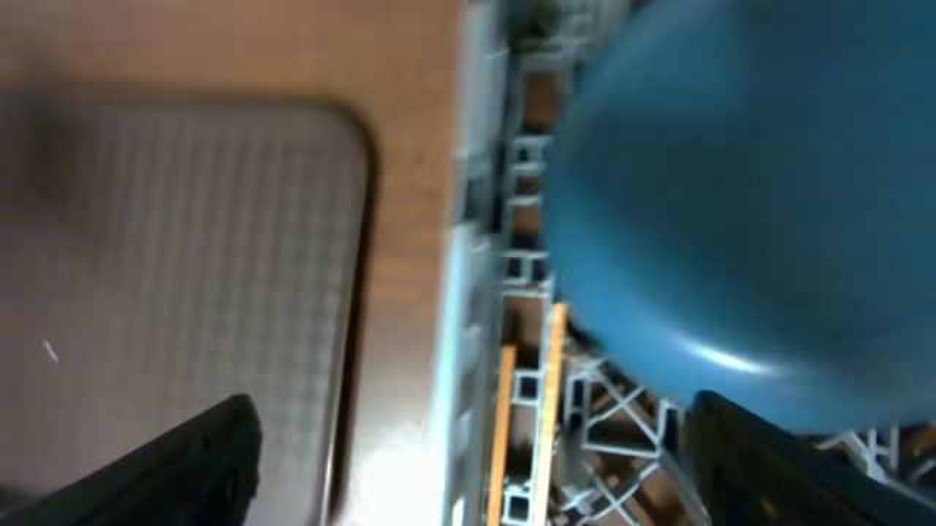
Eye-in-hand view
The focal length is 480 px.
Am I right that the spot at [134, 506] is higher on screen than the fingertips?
no

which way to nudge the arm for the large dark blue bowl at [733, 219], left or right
right

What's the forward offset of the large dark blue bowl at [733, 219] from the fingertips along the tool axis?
8.9cm

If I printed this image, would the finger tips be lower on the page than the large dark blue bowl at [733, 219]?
yes

